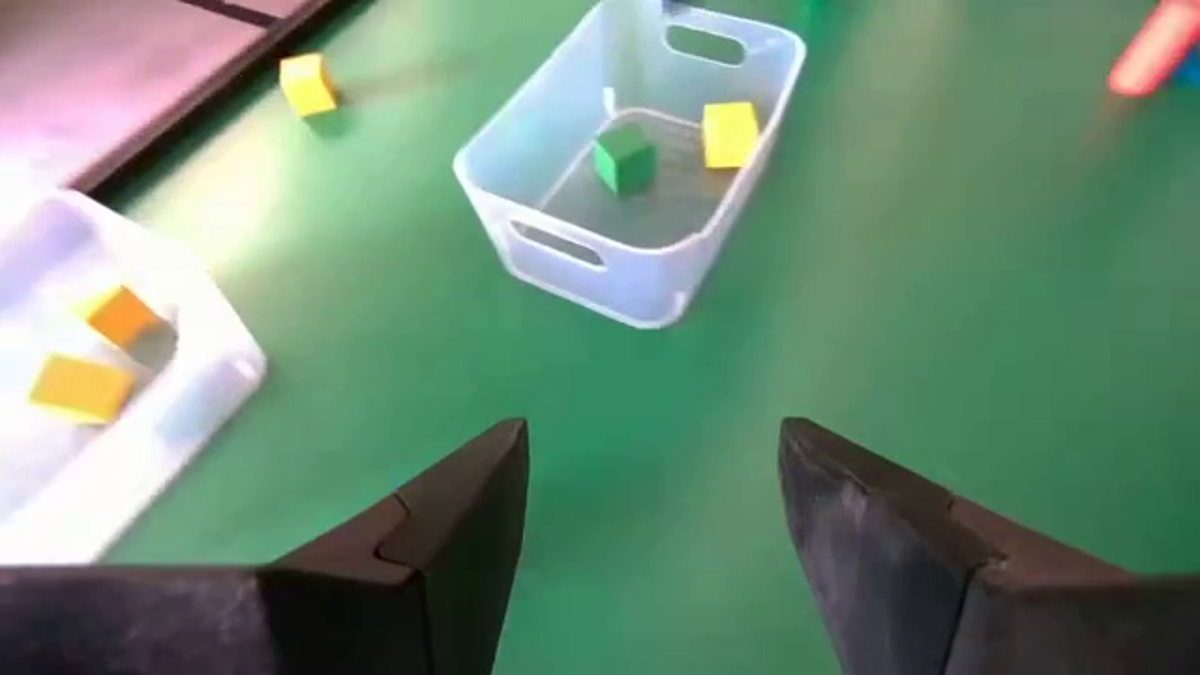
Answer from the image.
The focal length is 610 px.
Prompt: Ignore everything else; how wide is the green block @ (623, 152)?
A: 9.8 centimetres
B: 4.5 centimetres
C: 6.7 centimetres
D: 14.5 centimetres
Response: B

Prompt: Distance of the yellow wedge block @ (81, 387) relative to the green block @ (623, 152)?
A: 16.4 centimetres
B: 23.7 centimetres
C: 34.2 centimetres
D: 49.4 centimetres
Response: C

